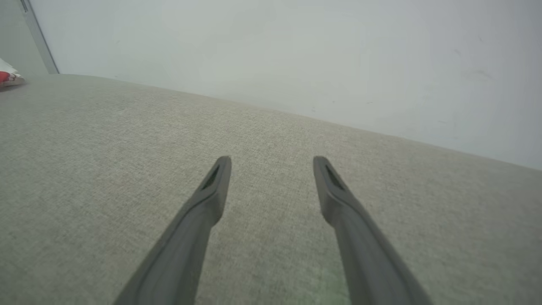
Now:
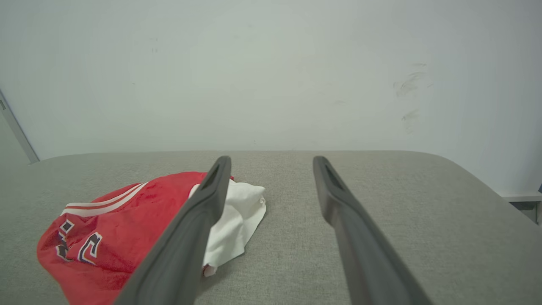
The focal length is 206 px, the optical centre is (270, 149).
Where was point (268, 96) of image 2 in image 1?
[364, 39]
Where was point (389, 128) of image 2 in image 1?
out of view
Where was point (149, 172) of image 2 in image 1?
[144, 117]
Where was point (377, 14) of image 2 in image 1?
out of view
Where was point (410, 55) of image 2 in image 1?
out of view
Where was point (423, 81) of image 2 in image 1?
out of view
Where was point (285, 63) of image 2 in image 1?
out of view
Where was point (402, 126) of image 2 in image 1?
out of view
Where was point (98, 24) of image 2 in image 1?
out of view
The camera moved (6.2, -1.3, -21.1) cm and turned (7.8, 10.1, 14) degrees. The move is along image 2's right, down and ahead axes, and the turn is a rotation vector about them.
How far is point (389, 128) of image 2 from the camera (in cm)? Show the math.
Match in image 1: out of view, so can't triangulate
Estimated depth ≈ 62.5 cm
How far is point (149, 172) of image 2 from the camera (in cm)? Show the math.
Match in image 1: (144, 117)
Lens distortion: small
Corrected for the turn = (144, 117) rotated by (-7.8, -10.1, -14) degrees = (87, 183)
Parallax in x = 87 - 149 = -62 px
Pixels from centre = 87 - 270 = -183 px
Depth = (focal length × move right - pixels from centre × move ahead) / parallax = (206 × 6.2 - (-183) × (-21.1)) / (-62) = (1277.2 - 3861.3) / (-62) = -2584.1 / (-62) = 41.7 cm
